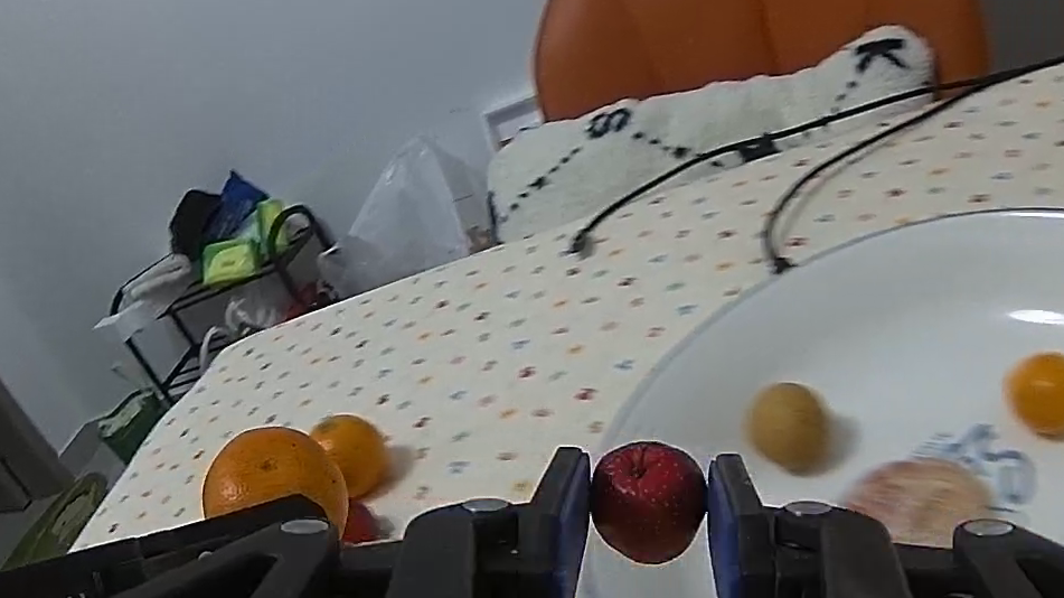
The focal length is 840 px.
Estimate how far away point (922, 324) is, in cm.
27.6
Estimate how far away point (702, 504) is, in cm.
12.7
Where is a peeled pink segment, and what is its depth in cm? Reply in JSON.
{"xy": [919, 500], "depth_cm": 20.6}
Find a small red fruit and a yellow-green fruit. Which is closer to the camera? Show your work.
Small red fruit: pixel (649, 500), depth ≈ 12.4 cm
Yellow-green fruit: pixel (788, 423), depth ≈ 24.7 cm
Comparison: 12.4 < 24.7
Closer: small red fruit
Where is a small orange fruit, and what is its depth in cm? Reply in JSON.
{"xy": [1048, 393], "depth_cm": 21.8}
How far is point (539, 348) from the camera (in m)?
0.40
